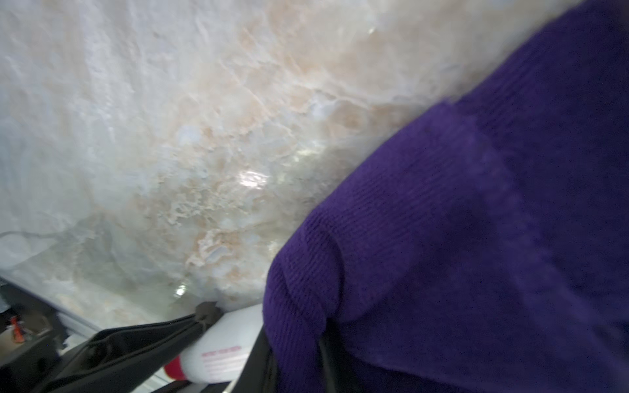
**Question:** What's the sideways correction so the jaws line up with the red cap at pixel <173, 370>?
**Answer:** It's 0.080 metres left.

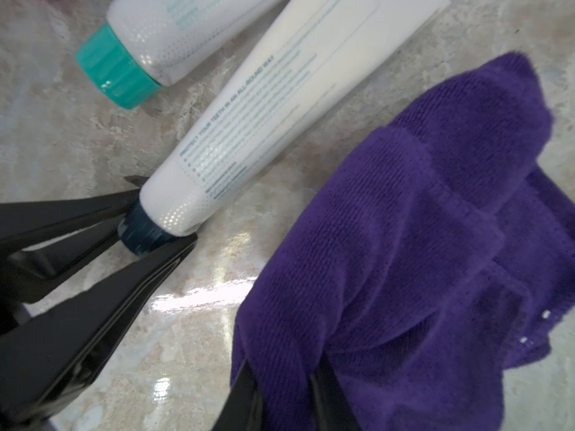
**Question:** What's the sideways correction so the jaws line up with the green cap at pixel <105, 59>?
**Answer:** It's 0.077 metres left.

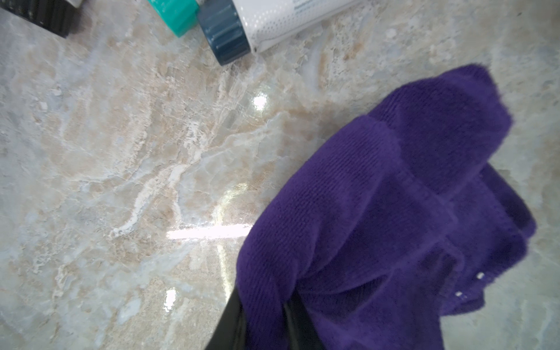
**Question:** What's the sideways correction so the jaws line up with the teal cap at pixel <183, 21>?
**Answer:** It's 0.048 metres left.

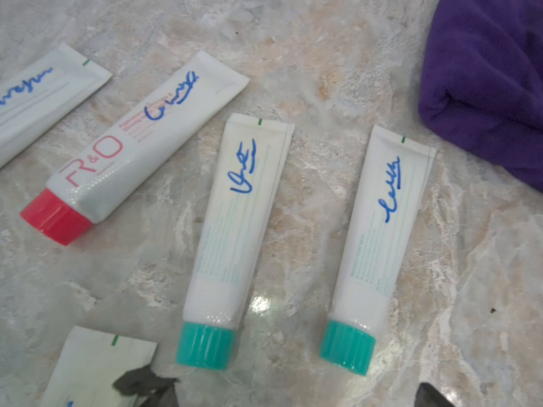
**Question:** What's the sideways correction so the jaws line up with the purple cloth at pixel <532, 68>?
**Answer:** It's 0.176 metres right.

